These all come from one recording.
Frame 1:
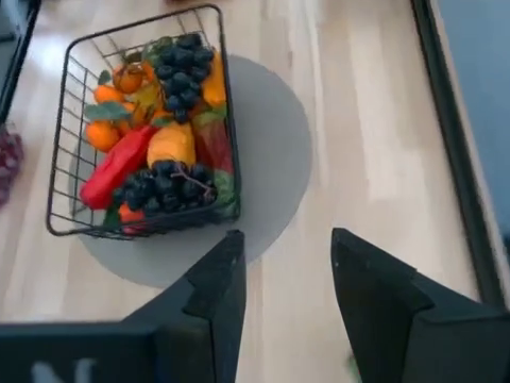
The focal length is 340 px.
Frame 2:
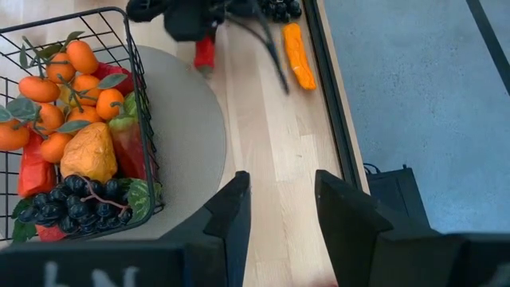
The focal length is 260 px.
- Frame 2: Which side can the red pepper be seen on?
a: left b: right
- a: left
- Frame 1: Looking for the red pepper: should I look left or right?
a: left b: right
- a: left
